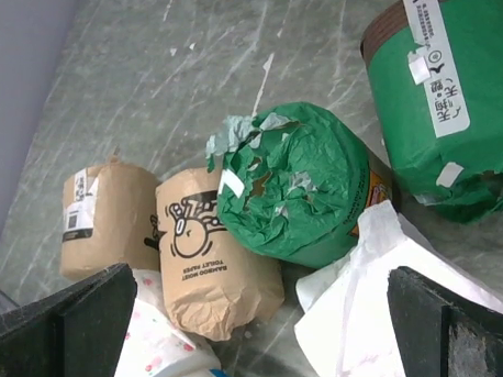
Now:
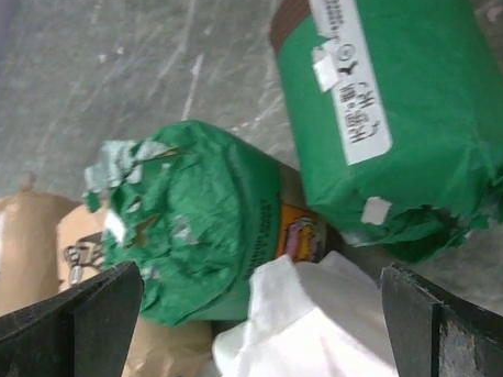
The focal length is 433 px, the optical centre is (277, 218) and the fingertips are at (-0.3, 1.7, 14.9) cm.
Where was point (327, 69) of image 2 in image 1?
[420, 68]
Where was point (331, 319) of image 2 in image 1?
[421, 246]
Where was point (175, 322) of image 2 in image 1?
[289, 253]
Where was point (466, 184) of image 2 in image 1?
out of view
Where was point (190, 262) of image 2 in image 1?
[314, 203]
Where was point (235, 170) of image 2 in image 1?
[341, 140]
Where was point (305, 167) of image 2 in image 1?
[396, 141]
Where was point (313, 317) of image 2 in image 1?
[407, 245]
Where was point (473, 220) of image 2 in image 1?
out of view
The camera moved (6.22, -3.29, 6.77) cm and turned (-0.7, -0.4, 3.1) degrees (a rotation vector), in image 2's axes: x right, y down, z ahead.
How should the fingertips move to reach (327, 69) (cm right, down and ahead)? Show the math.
Match in image 1: (420, 68)
Lens distortion: small
With the camera's turn undone = (420, 68) rotated by (0.7, 0.4, -3.1) degrees = (415, 54)
Parallax in x = 415 - 327 = 88 px
Pixels from centre = 415 - 277 = 138 px
Depth = (focal length × move right - pixels from centre × move ahead) / parallax = (433 × 6.22 - 138 × 6.77) / 88 = (2693.26 - 934.26) / 88 = 1759 / 88 = 20.0 cm
Right of the camera = (x - centre x) × depth / focal length = (327 - 277) × 20.0 / 433 = 2.3 cm
Down from the camera = (y - centre y) × depth / focal length = (69 - 218) × 20.0 / 433 = -6.9 cm
From the fingertips = (right, down, depth) - fingertips = (2.3, -6.9, 20.0) - (-0.3, 1.7, 14.9) = (2.6, -8.6, 5.1) cm
If I closed now, would that point be between the fingertips? no
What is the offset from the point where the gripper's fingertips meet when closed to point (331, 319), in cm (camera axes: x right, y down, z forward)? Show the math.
Match in image 1: (421, 246)
Lens distortion: small
With the camera's turn undone = (421, 246) rotated by (0.7, 0.4, -3.1) degrees = (425, 233)
Parallax in x = 425 - 331 = 94 px
Pixels from centre = 425 - 277 = 148 px
Depth = (focal length × move right - pixels from centre × move ahead) / parallax = (433 × 6.22 - 148 × 6.77) / 94 = (2693.26 - 1001.96) / 94 = 1691.3 / 94 = 18.0 cm
Right of the camera = (x - centre x) × depth / focal length = (331 - 277) × 18.0 / 433 = 2.2 cm
Down from the camera = (y - centre y) × depth / focal length = (319 - 218) × 18.0 / 433 = 4.2 cm
From the fingertips = (right, down, depth) - fingertips = (2.2, 4.2, 18.0) - (-0.3, 1.7, 14.9) = (2.5, 2.5, 3.1) cm
If I closed now, would that point be between the fingertips? no
